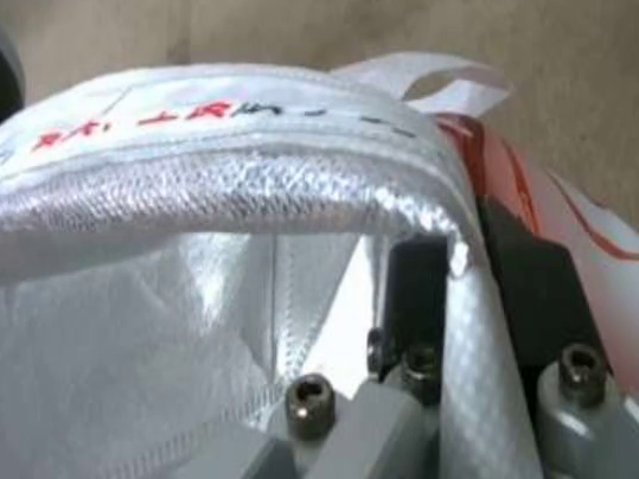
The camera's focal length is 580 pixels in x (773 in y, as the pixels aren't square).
How far back from the lens is the point at column 78, row 37 (mm)?
Answer: ~1383 mm
Estimate the camera's range to the point at column 429, row 325. Answer in mm.
Answer: ~103 mm
What's the depth to the point at column 414, row 178 (mm)?
Answer: ~113 mm
Camera distance of the point at column 486, row 33 (mm)?
Answer: ~828 mm
distance camera the point at column 187, row 1
Answer in mm.
Answer: ~1247 mm
how far away is the point at column 618, row 146 from the camera in this shot
Answer in mm.
Answer: ~644 mm
